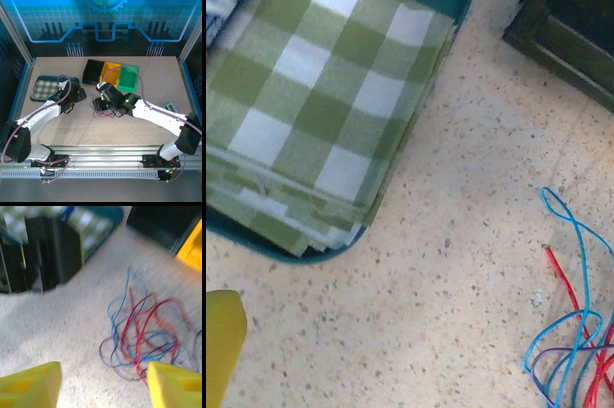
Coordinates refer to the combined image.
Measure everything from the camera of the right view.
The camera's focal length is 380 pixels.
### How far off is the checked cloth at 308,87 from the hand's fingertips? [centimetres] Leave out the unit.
15.9

